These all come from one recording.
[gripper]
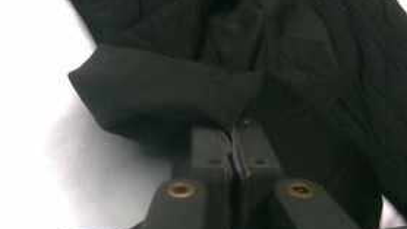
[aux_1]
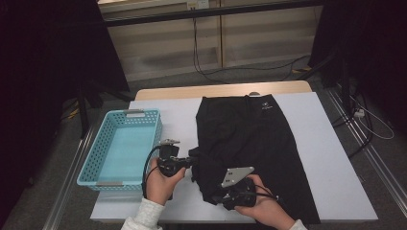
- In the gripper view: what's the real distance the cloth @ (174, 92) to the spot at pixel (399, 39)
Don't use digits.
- twelve inches
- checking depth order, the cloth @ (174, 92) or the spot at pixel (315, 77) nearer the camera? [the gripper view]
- the cloth @ (174, 92)
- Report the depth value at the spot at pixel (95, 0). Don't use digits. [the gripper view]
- seven inches
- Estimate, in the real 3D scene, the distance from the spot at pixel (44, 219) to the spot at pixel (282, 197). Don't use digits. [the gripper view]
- four inches
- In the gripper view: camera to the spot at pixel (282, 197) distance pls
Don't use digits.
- three inches
